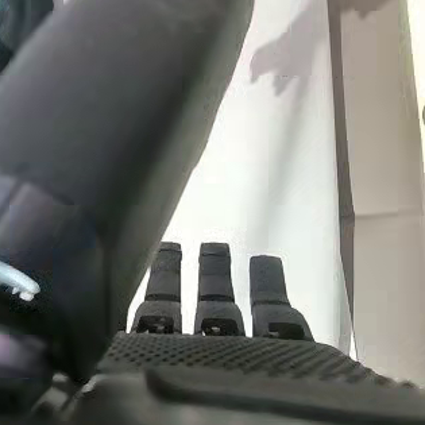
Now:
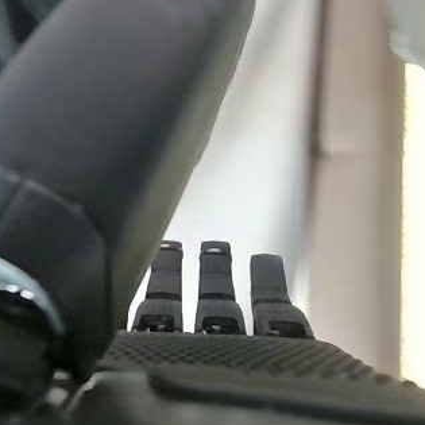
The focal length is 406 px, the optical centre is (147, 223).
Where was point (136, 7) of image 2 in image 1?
moved
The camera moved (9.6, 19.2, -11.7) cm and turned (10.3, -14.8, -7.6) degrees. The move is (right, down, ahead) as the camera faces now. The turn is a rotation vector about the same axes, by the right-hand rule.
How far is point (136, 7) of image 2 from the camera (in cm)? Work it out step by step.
Same point in image 1: it moved, so can't triangulate
Depth by eye ~ 7.2 cm
